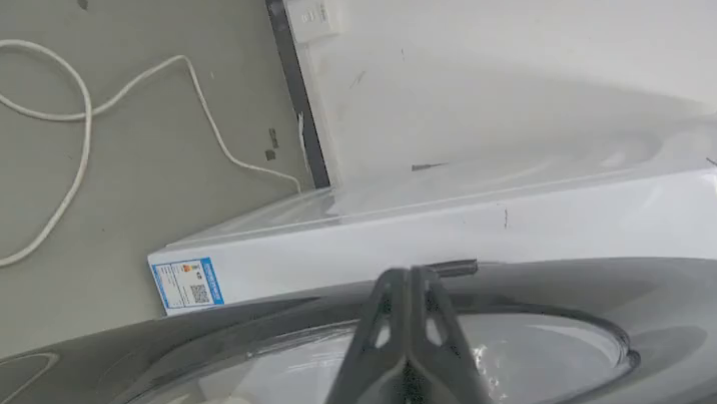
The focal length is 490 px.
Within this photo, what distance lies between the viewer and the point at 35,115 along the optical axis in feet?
2.149

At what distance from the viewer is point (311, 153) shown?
1.183 m

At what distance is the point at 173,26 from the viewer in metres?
0.884

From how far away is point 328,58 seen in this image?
1.201m

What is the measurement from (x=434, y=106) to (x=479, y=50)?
0.151m

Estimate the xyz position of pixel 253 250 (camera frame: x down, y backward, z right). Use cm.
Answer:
(6.6, -67.0, -13.8)

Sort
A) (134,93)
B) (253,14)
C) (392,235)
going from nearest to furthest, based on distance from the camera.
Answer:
1. (392,235)
2. (134,93)
3. (253,14)

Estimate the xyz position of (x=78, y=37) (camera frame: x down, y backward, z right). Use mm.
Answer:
(-224, -730, -381)

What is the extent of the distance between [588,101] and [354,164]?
0.544 meters

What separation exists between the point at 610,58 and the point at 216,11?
76.2 cm

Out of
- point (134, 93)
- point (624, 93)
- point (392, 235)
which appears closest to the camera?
point (392, 235)

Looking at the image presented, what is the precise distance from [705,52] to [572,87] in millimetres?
247

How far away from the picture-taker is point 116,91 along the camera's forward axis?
2.502 ft

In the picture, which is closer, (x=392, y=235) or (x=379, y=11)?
(x=392, y=235)

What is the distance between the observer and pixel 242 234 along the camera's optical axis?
72.9 cm

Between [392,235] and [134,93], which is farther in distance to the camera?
[134,93]

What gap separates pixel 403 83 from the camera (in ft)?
3.721

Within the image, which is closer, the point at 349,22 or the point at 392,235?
the point at 392,235

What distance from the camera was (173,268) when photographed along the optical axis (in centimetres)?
73.5

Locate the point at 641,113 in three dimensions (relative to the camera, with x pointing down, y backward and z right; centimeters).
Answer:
(-17.6, -92.0, 55.6)

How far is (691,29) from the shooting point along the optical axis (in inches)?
34.38

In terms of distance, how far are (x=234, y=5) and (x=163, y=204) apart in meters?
0.461

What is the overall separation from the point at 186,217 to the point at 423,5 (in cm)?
67.0
